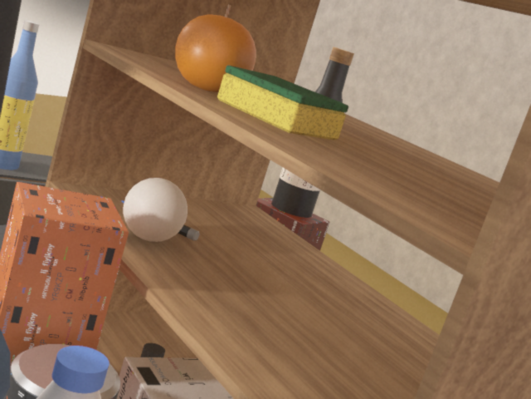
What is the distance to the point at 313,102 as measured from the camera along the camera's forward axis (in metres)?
0.532

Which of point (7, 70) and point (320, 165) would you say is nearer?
point (7, 70)

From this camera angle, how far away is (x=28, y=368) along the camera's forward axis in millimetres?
493

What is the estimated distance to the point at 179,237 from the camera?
2.304 feet

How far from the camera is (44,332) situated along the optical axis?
0.542 meters

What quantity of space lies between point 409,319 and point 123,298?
0.338 meters

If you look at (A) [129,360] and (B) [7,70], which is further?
(A) [129,360]

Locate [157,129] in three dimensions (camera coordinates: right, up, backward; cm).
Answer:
(-11.5, 7.4, -79.0)

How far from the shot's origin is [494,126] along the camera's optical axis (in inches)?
138.32

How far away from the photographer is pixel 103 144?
2.502 ft

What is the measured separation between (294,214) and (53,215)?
535 mm

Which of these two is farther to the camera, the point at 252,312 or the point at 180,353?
the point at 180,353

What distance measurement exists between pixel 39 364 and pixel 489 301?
30.9 centimetres

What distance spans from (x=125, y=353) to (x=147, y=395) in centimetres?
18.7

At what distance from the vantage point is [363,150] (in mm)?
565

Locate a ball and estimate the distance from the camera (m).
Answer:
(155, 209), 0.636 m

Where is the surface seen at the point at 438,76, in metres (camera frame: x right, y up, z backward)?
(0.887, 0.632, -3.813)

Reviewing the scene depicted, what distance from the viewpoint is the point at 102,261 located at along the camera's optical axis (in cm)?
53.9
